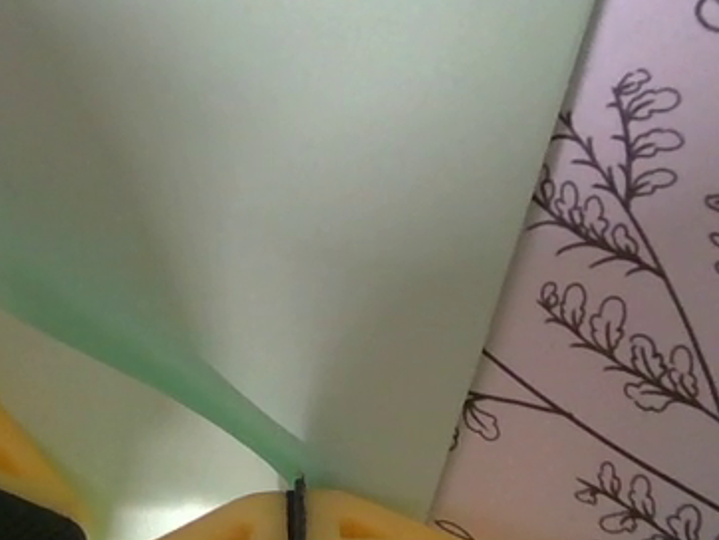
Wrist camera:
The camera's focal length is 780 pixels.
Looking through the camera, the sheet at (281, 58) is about nine centimetres away.
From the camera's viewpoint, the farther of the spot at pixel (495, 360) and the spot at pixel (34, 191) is the spot at pixel (34, 191).
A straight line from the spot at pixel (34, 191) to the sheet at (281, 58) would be five centimetres long.
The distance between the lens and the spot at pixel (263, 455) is ten centimetres.
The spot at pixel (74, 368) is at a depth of eleven centimetres.
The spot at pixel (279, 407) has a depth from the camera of ten centimetres.
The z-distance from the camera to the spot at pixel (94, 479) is eleven centimetres.
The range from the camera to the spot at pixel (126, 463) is eleven centimetres.
